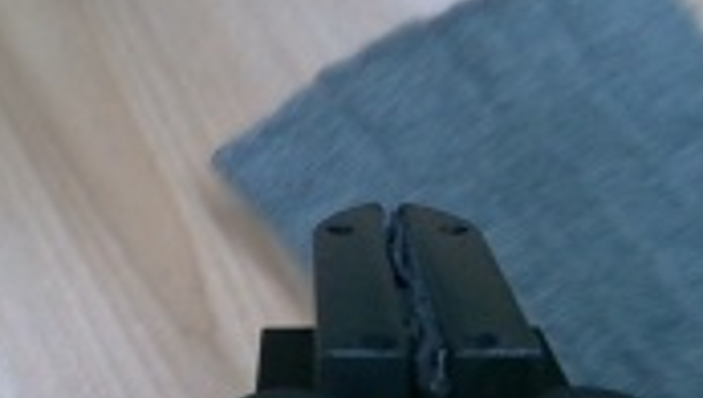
| the spot at (30, 229) vs the spot at (501, 322) farther | The spot at (30, 229). |
| the spot at (75, 95) vs the spot at (542, 371) farther | The spot at (75, 95). |
| the spot at (323, 229) vs the spot at (245, 54) farther | The spot at (245, 54). |
| the spot at (83, 123) depth from viewpoint | 7 in. |
| est. distance the spot at (75, 95) to the spot at (542, 371) | 5 in. |
